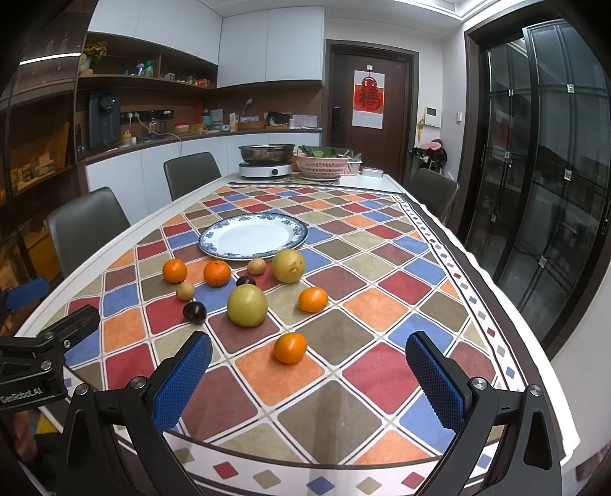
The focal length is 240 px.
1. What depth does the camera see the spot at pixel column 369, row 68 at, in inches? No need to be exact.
Looks like 71in.
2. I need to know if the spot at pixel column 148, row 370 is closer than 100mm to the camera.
nope
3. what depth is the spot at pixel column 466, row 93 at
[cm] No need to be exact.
It's roughly 124cm from the lens.
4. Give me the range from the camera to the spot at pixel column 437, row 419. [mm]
I'd estimate 159mm.
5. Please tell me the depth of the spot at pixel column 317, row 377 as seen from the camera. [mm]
It's about 208mm away.
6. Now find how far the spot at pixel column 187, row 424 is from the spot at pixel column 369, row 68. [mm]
I'd say 2856mm.
